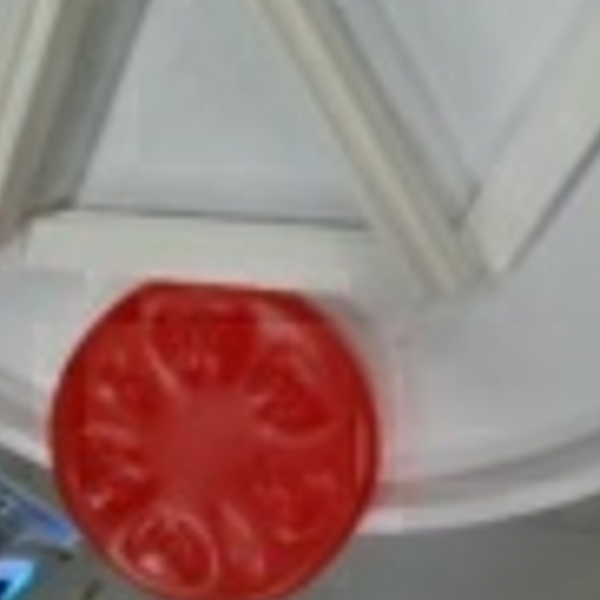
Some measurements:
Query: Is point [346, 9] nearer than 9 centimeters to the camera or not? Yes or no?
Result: no
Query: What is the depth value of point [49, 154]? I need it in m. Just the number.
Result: 0.183
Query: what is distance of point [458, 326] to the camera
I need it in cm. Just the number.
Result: 17.5
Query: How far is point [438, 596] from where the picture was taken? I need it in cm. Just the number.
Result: 29.8
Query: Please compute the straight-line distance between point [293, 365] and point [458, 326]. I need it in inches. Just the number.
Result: 1.2
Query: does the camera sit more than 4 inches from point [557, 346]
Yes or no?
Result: yes
